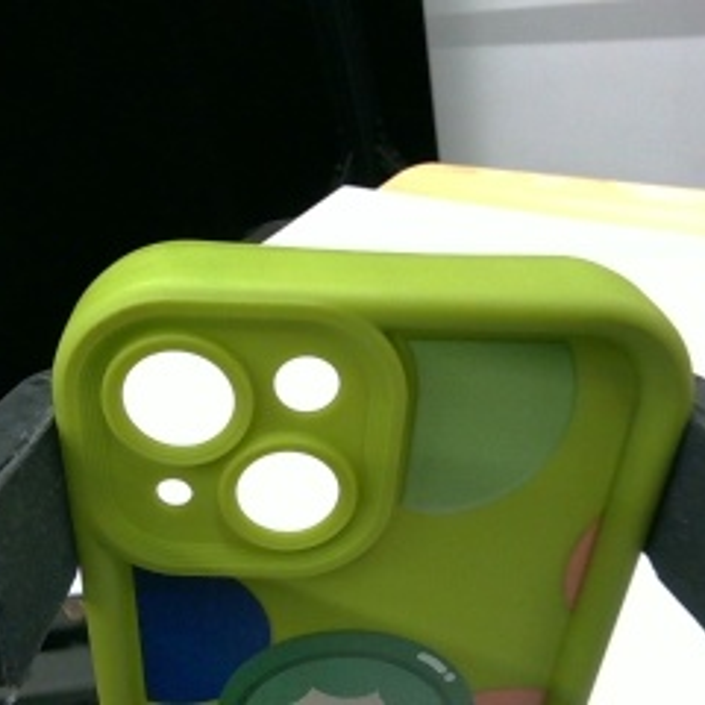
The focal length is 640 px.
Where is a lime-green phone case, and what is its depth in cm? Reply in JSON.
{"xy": [371, 427], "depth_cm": 7.6}
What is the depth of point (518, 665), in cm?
9.0
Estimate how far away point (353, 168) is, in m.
1.57
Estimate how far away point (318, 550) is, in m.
0.08
